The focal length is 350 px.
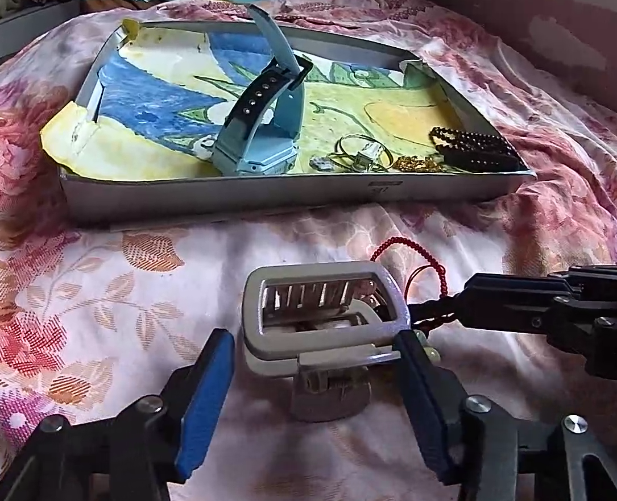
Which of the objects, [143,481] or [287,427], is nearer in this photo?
[143,481]

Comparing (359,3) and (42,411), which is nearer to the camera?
(42,411)

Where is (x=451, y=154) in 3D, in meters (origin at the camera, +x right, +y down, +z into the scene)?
(0.122, -0.082, 0.275)

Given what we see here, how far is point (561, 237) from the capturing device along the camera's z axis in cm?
21.9

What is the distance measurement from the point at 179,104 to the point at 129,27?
0.14m

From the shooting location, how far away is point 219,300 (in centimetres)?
15.5

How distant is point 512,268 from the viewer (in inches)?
8.78

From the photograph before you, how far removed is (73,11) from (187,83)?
985mm

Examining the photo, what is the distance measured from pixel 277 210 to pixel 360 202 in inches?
2.10

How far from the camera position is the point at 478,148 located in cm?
27.6

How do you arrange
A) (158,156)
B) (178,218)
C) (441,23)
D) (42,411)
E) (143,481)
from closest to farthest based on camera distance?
(143,481) → (42,411) → (178,218) → (158,156) → (441,23)

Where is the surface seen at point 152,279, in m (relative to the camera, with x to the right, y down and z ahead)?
(-0.072, 0.013, 0.150)

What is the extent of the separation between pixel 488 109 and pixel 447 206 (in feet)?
0.97

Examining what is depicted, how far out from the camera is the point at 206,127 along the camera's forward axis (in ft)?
0.78

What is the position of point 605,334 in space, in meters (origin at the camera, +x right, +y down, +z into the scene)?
(0.099, 0.028, 0.083)

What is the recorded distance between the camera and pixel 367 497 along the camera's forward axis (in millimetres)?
100

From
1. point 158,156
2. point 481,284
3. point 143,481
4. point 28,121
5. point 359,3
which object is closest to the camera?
point 143,481

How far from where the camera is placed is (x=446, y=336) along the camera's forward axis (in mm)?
164

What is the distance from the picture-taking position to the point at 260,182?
0.17 m

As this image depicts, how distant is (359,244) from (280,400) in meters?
0.10

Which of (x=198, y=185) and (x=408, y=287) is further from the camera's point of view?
(x=408, y=287)

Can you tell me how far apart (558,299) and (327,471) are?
11.0cm

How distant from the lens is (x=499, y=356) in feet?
0.51
